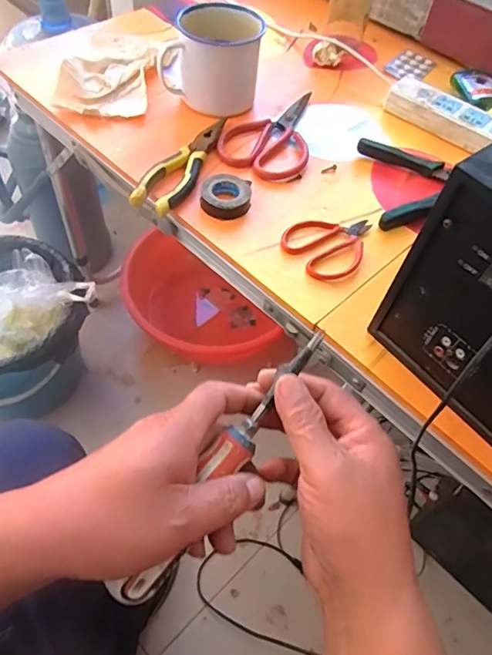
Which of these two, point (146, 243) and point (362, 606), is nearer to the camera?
point (362, 606)

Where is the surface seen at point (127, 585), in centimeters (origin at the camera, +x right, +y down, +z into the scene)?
(-6.5, 14.3, 27.7)

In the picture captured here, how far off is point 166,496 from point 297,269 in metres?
0.309

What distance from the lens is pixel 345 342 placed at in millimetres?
465

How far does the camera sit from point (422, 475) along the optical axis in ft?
2.983

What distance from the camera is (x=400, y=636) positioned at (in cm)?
24.1

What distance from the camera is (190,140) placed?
589mm

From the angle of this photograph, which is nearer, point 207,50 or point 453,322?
point 453,322

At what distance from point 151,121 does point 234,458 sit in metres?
0.481

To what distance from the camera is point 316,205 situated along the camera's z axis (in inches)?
22.27

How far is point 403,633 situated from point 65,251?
89.5 cm

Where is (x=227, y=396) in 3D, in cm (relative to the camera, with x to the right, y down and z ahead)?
(-1.1, 4.2, 30.4)

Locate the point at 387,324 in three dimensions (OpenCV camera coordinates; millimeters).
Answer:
(127, -2, 450)

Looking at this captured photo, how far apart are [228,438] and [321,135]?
1.534 ft

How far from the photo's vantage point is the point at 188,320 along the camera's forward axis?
1.152 meters

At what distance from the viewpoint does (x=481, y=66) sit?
0.709m

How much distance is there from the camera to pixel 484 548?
724 millimetres

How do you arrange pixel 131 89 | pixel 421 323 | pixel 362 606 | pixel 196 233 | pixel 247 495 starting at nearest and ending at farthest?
pixel 362 606, pixel 247 495, pixel 421 323, pixel 196 233, pixel 131 89

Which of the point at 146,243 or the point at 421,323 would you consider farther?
the point at 146,243

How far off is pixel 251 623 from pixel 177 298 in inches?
25.90

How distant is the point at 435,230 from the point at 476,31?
517 millimetres

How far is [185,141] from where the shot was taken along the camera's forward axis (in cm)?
58.6

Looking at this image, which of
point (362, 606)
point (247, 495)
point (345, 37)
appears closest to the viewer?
point (362, 606)
